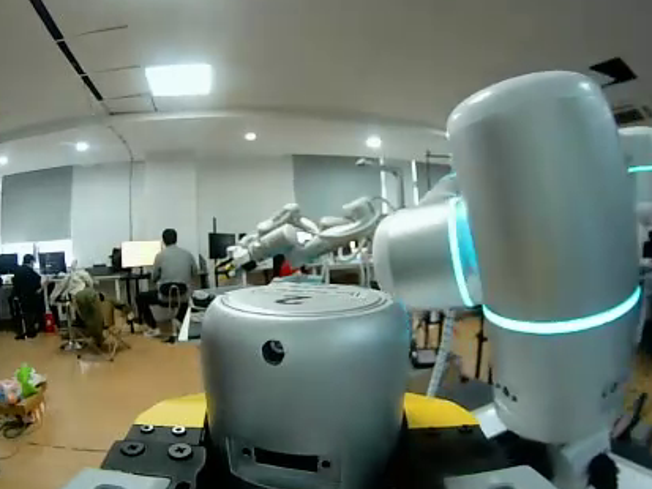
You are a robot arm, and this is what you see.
Could you estimate how far pixel (248,141) is from the camera?
[A] 8.3 ft
[B] 14.4 ft
Answer: B
When you look at this picture and think about how far things are from the camera, which would you say is nearer, pixel (445,97) or pixel (141,46)?
[A] pixel (141,46)
[B] pixel (445,97)
Answer: A
Work out how far pixel (445,44) is from the camera's viewpoint.
[A] 7.5 ft
[B] 4.7 ft
[C] 18.9 ft
[D] 11.9 ft
Answer: A
So which is further, pixel (474,57) or pixel (92,41)?
[A] pixel (474,57)
[B] pixel (92,41)
Answer: A
Give me the depth of pixel (176,70).
[A] 14.2 ft
[B] 25.6 ft
[C] 7.9 ft
[D] 4.4 ft
Answer: C
Now find how far pixel (92,41) is from pixel (176,70).
[A] 5.9 ft
[B] 2.8 ft
[C] 1.9 ft
[D] 4.1 ft
Answer: B
